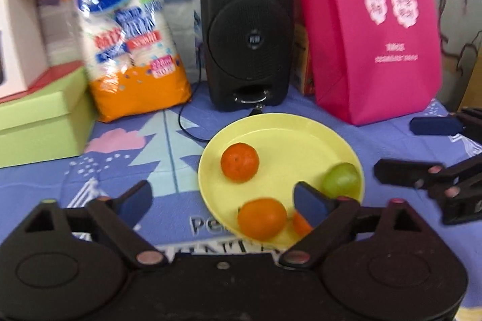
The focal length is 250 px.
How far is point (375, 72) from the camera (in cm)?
31.9
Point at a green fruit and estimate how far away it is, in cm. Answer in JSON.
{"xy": [341, 179], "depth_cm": 22.7}
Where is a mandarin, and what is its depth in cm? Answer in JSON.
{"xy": [240, 161], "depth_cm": 25.9}
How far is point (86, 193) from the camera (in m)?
0.249
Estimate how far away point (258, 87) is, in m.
0.367
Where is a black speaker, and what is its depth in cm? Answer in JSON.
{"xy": [248, 36], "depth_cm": 31.2}
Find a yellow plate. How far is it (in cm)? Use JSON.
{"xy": [307, 134], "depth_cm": 32.1}
